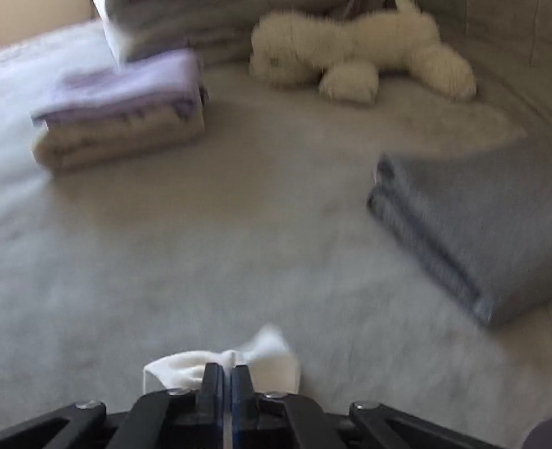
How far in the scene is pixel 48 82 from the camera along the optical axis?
729 millimetres

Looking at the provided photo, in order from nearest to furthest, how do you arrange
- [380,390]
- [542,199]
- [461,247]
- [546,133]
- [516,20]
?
[380,390], [461,247], [542,199], [546,133], [516,20]

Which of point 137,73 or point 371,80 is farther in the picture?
point 371,80

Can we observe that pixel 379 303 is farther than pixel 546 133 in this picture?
No

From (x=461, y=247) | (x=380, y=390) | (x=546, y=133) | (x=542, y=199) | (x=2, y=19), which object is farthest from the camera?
(x=2, y=19)

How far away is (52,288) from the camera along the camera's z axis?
0.949 ft

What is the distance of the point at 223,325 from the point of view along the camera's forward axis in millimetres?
262

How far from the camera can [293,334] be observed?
0.256 metres

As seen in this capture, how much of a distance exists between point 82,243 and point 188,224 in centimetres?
9.4

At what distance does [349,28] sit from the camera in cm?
54.8

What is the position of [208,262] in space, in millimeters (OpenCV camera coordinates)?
(-50, 28, 311)

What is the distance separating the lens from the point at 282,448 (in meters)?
0.082

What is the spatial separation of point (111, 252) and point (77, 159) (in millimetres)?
166

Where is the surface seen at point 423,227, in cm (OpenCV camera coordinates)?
(11.1, 0.1, 30.3)

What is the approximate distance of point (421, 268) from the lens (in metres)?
0.301

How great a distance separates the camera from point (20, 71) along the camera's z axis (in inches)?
33.32

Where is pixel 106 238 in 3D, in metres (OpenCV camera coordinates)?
(-0.144, 0.010, 0.337)

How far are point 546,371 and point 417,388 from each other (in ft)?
0.323

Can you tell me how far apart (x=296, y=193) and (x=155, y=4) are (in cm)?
46.0

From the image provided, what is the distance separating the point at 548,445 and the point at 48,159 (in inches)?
20.54

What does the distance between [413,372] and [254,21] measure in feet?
2.048

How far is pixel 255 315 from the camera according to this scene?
268mm
